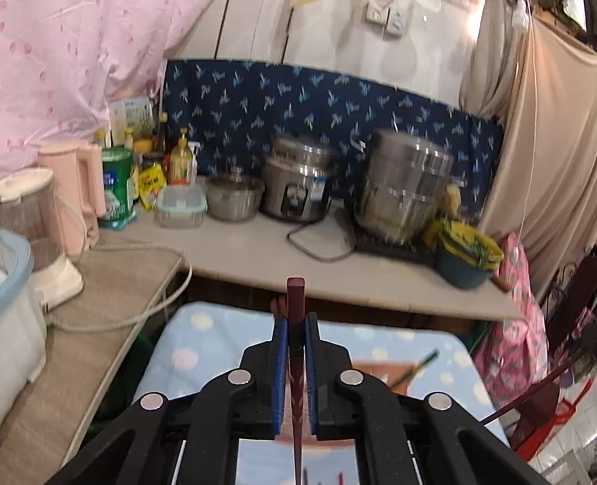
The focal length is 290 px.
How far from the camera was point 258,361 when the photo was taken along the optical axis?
3.43 inches

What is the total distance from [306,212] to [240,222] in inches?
8.22

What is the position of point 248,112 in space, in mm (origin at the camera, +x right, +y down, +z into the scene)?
(-193, -508, 1019)

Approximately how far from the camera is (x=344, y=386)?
7.2 cm

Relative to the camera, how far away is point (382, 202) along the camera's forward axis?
801 millimetres

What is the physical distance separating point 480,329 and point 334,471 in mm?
851

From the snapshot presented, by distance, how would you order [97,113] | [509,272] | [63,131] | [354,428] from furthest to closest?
[509,272], [97,113], [63,131], [354,428]

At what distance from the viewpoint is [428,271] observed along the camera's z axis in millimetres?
845

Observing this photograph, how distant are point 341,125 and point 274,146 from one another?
1.084 ft

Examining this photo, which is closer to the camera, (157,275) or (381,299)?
(157,275)

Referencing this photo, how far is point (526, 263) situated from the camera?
2.978ft

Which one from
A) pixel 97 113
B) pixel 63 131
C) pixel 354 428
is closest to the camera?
pixel 354 428

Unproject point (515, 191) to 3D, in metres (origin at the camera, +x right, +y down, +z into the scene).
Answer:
(0.927, -0.221, 0.950)

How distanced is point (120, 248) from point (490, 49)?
1525 millimetres

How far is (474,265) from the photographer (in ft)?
2.346

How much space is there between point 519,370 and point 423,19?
4.937 feet

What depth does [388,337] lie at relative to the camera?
0.599 m

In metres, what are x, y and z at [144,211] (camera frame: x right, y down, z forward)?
(-0.489, -0.100, 0.811)

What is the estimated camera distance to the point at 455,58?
0.951m

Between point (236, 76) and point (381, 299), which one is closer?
point (381, 299)

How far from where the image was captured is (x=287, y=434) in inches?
13.24

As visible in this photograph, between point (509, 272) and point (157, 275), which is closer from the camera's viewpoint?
point (157, 275)

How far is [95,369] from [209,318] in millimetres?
270
